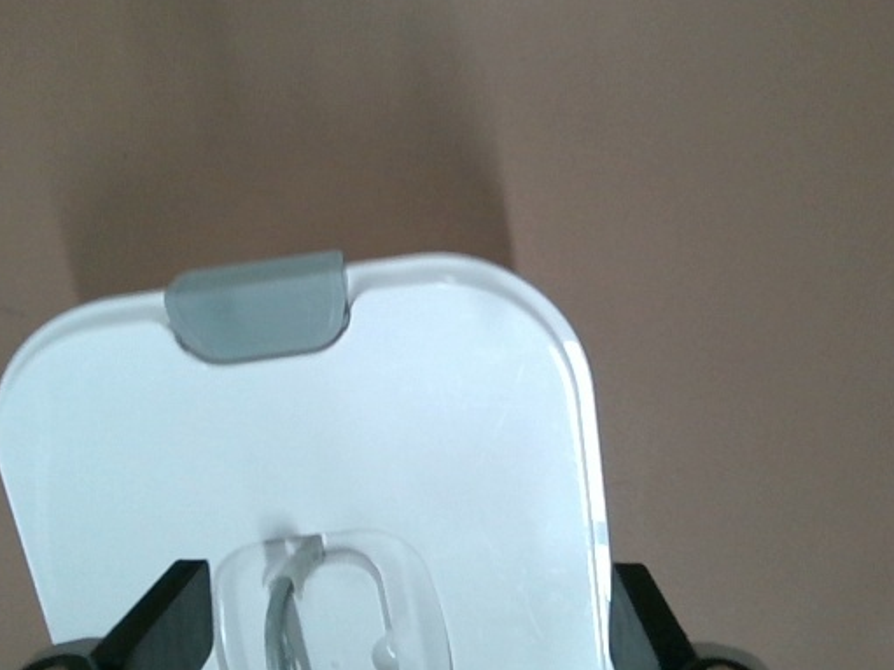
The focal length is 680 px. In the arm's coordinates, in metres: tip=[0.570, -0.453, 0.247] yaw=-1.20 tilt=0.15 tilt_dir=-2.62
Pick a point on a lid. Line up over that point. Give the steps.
Lid: pixel (380, 467)
Spot straight below the gripper: (419, 444)
Error right in the image ≈ -0.017 m
Error up in the image ≈ -0.010 m
Image right, in the arm's axes = (cos(yaw), sin(yaw)) = (cos(-1.20), sin(-1.20)) = (0.362, -0.932)
Image up, in the arm's axes = (-sin(yaw), cos(yaw)) = (0.932, 0.362)
Move = error right · image right + error up · image up = -0.017 · (0.362, -0.932) + (-0.010) · (0.932, 0.362) = (-0.015, 0.012) m
Target = tip + move = (0.570, -0.453) + (-0.015, 0.012) = (0.555, -0.441) m
Distance to move = √((-0.015)² + 0.012²) = 0.019 m
Lined up to begin with (within 0.02 m)? 0.019 < 0.02, so yes
